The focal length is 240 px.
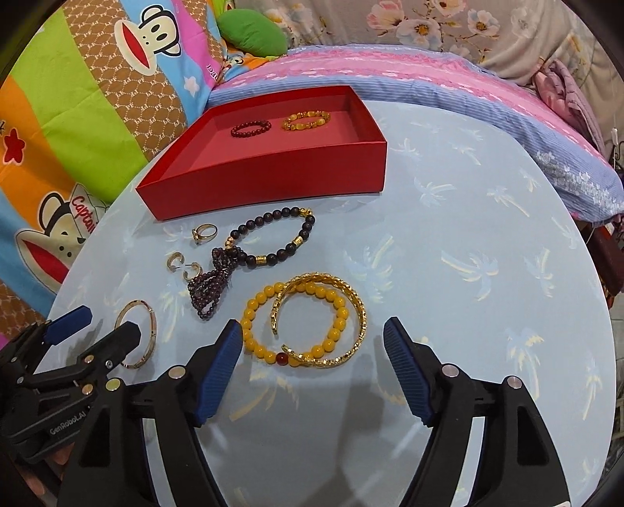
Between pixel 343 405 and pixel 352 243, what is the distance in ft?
0.370

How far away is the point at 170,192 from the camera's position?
0.643ft

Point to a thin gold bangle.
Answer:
(153,326)

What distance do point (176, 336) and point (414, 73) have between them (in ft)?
2.347

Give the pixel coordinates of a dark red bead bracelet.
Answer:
[250,129]

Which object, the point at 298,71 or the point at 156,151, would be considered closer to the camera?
the point at 156,151

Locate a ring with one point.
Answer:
[203, 233]

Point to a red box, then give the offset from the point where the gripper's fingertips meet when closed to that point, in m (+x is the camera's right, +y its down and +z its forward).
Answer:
[273, 176], offset (-0.033, -0.107, 0.060)

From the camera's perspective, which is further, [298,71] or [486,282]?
[298,71]

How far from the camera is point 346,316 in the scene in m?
0.143

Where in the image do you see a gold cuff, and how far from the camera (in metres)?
[332, 319], 0.147 metres

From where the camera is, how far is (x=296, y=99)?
32.5cm

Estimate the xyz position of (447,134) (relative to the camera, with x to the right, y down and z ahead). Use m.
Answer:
(0.194, -0.185, 0.274)

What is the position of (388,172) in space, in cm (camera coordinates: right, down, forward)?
(7.7, -9.1, 22.6)

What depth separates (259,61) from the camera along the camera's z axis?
64.3 centimetres

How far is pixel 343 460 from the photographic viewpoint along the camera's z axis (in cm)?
9.6

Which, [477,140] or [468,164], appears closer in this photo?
[468,164]

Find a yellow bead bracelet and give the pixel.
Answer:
(293, 324)

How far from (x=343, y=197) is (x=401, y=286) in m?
0.098

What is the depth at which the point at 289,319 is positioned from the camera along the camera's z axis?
15.0 centimetres

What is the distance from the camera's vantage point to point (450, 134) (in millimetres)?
274

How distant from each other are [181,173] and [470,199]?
0.881ft

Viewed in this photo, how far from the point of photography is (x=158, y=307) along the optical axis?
0.166 metres
